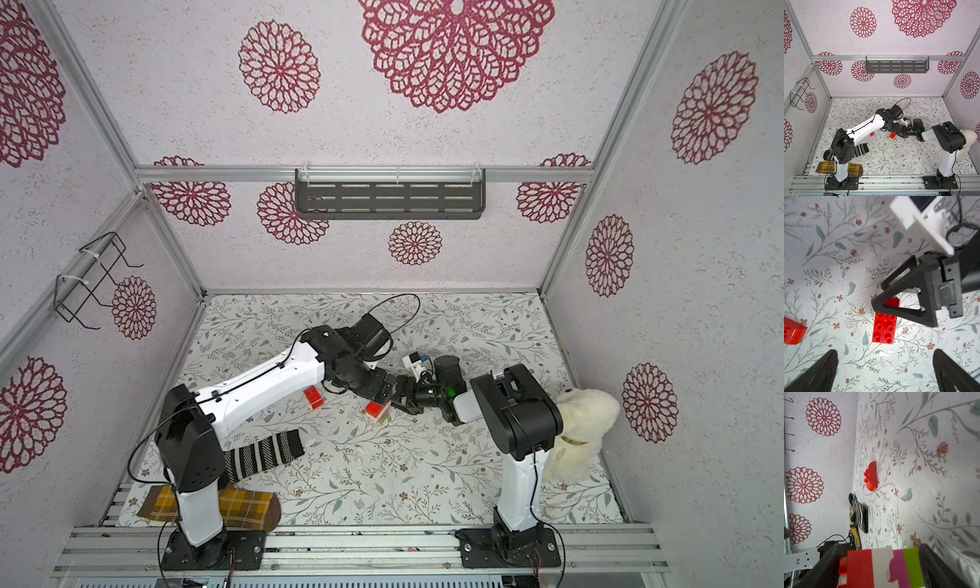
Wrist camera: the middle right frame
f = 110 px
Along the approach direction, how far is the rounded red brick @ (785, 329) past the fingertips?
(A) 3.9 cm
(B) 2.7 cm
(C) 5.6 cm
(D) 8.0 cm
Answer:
(D)
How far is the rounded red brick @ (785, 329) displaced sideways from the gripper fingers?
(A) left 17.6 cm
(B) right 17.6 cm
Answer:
(A)
